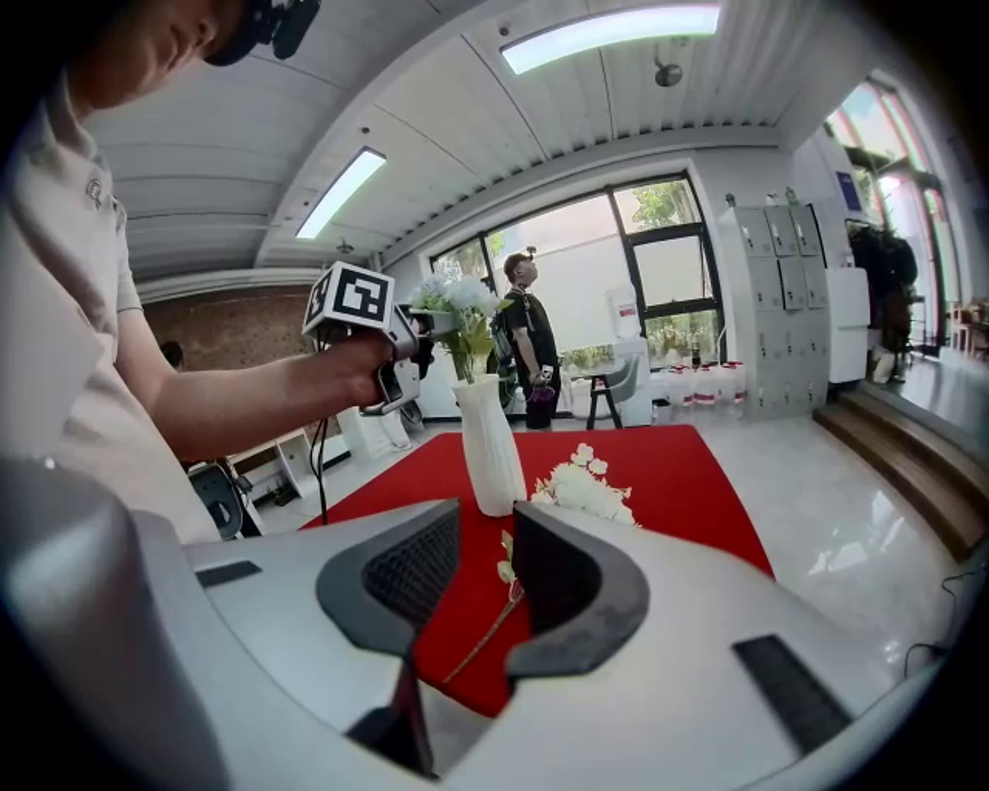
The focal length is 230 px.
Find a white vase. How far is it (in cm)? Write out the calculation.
Position in the image: (490, 450)
Opposite edges: (464, 452), (514, 439)
Span in the image = √((514 − 464)² + (452 − 439)²) = 52 px
True span ≈ 8.2 cm
Depth = focal length × true span / span in the image = 230 × 8.2 / 52 = 36.3 cm
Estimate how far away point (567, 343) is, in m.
2.828
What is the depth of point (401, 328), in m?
0.245
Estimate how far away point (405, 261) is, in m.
3.229
